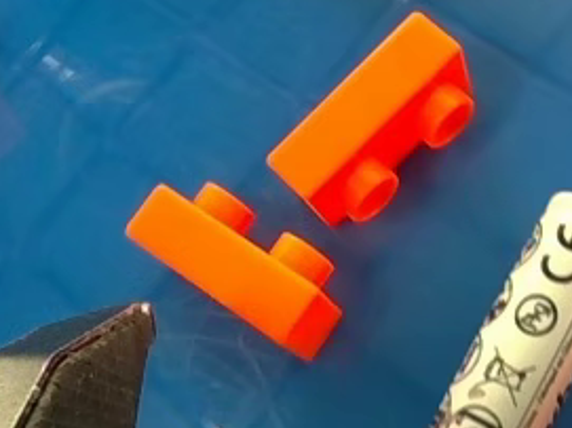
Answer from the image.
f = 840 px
The estimated width of the small orange brick is 16 mm.
Physically, the small orange brick is about 33 mm in length.
The camera depth at the small orange brick is 126 mm.
